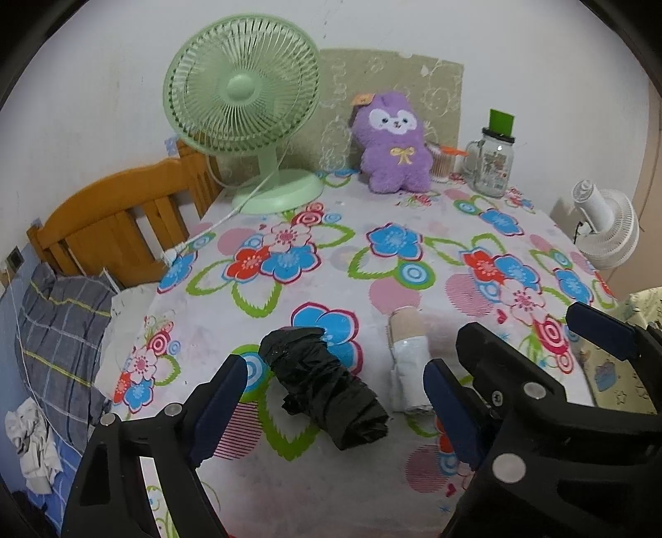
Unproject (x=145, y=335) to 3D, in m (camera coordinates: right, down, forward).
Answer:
(-0.216, 0.053, 0.231)

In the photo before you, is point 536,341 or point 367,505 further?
point 536,341

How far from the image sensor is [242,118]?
0.257 metres

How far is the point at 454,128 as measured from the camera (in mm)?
461

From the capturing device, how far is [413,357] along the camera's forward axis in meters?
0.195

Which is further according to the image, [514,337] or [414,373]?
[514,337]

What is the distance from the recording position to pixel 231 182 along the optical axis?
1.752 ft

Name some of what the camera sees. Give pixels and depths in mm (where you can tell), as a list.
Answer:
- glass mug jar (492, 165)
- green desk fan (244, 123): 264 mm
- wooden bed headboard (116, 223)
- small cup (440, 165): 453 mm
- white fan (608, 223)
- flowered tablecloth (331, 269): 296 mm

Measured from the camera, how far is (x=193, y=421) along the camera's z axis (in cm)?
6.5

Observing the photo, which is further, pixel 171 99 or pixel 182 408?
pixel 171 99

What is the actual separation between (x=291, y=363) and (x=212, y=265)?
20.9cm

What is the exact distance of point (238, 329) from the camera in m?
0.240

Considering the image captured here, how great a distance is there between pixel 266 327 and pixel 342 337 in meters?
0.075

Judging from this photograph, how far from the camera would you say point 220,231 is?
1.225ft

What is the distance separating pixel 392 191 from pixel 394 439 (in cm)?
40.1

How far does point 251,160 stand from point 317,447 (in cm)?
56.3

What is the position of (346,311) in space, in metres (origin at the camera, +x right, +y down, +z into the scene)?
(0.013, 0.022, 0.251)

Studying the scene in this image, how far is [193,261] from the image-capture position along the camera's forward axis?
12.71 inches
